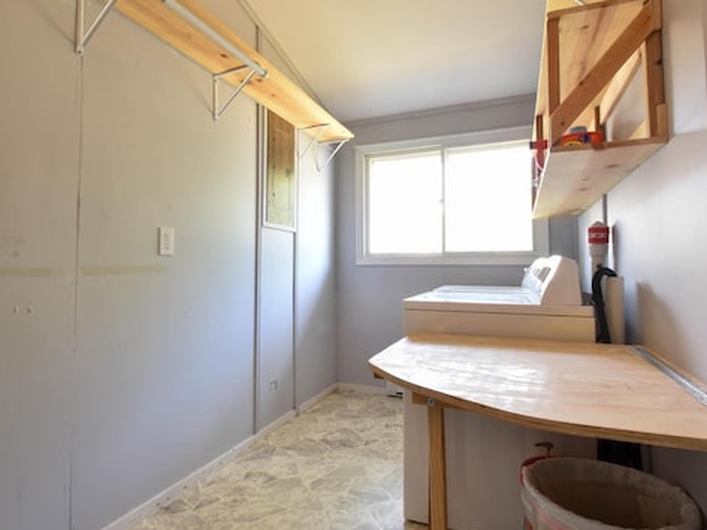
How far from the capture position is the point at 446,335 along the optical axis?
5.80 ft

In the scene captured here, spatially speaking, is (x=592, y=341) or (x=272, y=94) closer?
(x=592, y=341)

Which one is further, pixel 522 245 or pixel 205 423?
pixel 522 245

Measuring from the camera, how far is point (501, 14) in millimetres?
2432

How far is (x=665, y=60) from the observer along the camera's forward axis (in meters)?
1.25

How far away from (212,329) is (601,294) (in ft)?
6.15

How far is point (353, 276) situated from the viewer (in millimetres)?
3774

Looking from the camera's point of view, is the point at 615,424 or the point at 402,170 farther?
the point at 402,170

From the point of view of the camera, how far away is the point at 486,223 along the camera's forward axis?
3.51 meters

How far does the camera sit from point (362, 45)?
8.84 ft

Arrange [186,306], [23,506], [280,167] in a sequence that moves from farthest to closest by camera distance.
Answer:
[280,167] → [186,306] → [23,506]

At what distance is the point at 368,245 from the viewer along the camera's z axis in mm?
3787

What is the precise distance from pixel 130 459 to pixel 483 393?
151cm

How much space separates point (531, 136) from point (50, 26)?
3.13 metres

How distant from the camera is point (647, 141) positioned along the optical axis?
125cm

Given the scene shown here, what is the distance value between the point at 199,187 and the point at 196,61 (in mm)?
624

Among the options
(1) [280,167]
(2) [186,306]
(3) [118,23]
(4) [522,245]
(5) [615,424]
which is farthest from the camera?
(4) [522,245]

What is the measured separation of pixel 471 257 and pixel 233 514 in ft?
8.40

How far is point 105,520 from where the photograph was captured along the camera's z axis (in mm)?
1550

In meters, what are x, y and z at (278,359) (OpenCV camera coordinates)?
(-0.54, 0.67, 2.84)

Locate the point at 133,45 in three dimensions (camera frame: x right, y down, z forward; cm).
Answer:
(-96, -96, 166)

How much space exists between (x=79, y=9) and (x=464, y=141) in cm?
285

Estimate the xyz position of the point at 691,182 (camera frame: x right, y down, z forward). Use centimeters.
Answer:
(85, -21, 108)
